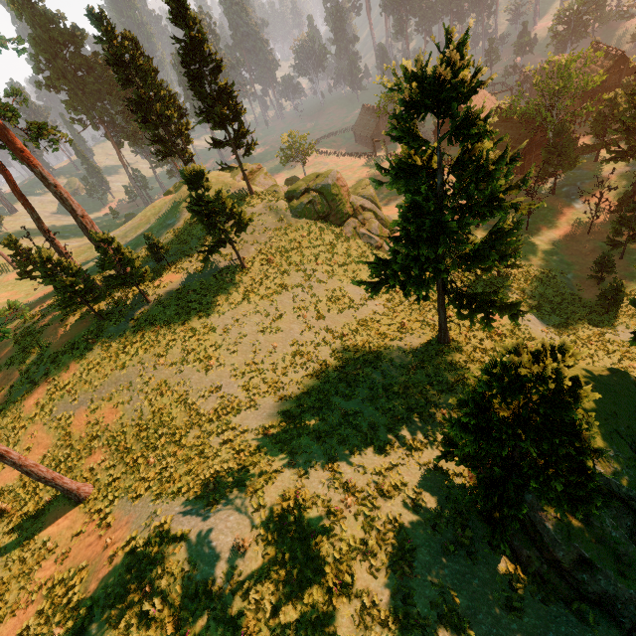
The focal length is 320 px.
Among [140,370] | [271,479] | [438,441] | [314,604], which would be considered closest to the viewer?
[314,604]

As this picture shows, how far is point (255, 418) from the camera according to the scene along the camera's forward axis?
1731 centimetres

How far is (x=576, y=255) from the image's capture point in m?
34.0

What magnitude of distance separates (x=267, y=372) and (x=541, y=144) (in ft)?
175

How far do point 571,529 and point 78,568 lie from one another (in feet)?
60.3

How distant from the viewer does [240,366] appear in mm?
20922

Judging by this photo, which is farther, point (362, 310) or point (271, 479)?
point (362, 310)

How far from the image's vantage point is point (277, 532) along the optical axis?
11.1 meters

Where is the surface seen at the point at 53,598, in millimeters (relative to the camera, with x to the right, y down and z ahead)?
(-10332, 10952, 12406)

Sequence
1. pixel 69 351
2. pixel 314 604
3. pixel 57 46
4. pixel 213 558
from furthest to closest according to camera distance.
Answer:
pixel 57 46
pixel 69 351
pixel 213 558
pixel 314 604

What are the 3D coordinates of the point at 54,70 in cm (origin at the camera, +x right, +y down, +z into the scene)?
(-5152, -4841, 6209)

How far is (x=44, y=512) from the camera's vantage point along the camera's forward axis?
1623 centimetres

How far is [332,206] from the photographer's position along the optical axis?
3231 centimetres

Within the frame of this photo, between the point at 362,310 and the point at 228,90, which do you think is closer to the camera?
the point at 362,310

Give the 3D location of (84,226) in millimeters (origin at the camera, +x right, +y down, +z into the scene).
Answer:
(-18240, -7195, 24891)

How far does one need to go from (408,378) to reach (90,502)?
18.2m

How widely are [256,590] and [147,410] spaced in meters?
12.9

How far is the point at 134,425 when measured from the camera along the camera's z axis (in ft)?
61.1

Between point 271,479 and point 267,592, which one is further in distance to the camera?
point 271,479

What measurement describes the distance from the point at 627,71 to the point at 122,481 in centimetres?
8378

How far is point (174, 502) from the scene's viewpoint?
1322 cm

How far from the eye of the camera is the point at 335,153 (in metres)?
78.6

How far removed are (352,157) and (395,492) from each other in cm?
7742
